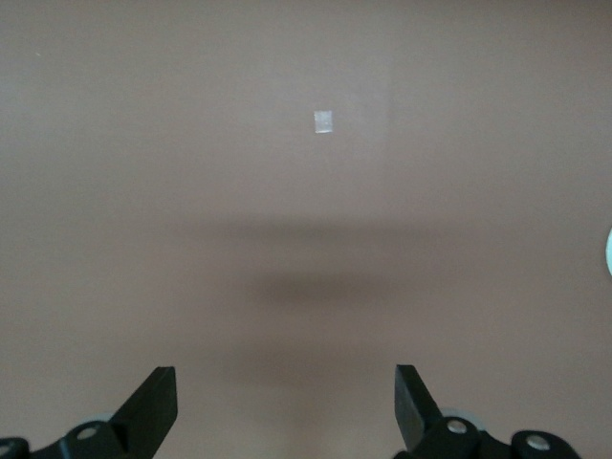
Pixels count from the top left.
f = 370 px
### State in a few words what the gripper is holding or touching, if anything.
Nothing

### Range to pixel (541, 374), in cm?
59.1 centimeters

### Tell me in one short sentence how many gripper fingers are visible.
There are two gripper fingers visible.

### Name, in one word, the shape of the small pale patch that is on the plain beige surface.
Square

